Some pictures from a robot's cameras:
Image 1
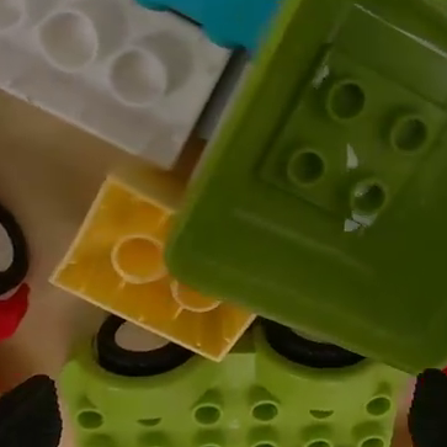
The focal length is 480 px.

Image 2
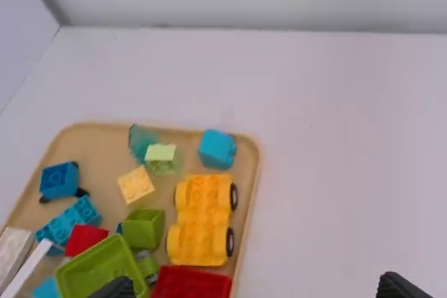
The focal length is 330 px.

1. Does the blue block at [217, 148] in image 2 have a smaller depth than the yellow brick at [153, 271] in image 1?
No.
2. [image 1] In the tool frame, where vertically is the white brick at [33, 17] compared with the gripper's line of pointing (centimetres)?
Up: 6.7 centimeters.
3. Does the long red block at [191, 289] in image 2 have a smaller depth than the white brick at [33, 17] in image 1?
No.
